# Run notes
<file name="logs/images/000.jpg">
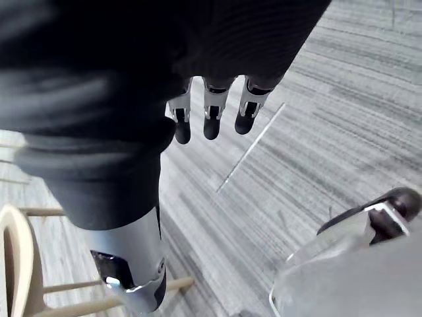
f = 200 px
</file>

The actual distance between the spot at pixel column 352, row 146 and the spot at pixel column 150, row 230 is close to 0.51 meters.
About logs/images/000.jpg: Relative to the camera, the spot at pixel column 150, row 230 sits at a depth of 0.06 meters.
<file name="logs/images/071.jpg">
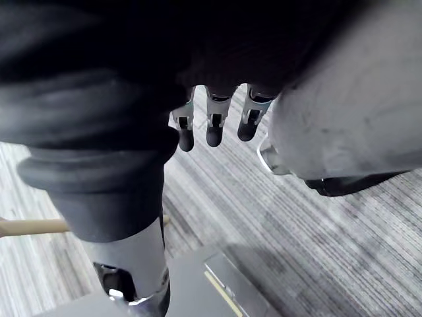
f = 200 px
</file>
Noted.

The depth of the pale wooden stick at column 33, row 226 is 0.33 meters.
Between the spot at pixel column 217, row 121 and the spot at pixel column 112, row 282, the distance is 0.16 meters.
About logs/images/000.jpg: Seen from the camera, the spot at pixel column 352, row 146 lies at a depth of 0.44 meters.
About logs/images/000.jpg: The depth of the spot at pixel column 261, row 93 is 0.13 meters.
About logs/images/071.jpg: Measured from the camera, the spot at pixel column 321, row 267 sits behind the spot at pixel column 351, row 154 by 0.32 meters.
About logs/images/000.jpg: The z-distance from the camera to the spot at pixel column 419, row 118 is 0.38 meters.
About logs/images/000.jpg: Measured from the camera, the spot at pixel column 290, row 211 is 0.49 meters away.
